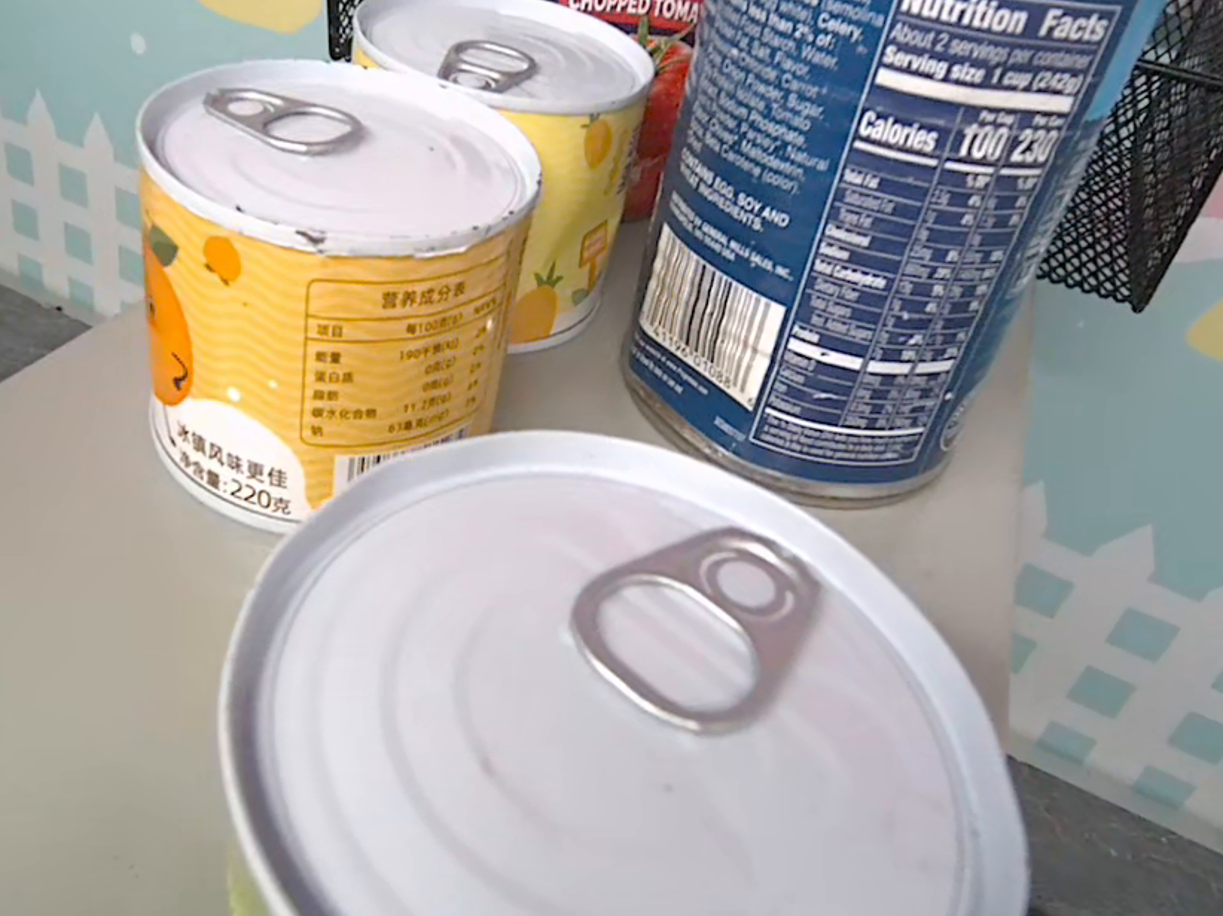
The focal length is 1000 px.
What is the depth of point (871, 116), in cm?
17.9
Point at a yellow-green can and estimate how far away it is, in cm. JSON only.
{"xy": [636, 848], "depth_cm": 8.2}
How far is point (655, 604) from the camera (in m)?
0.102
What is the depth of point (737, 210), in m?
0.202
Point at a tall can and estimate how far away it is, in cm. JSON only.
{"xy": [933, 12], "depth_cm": 16.7}
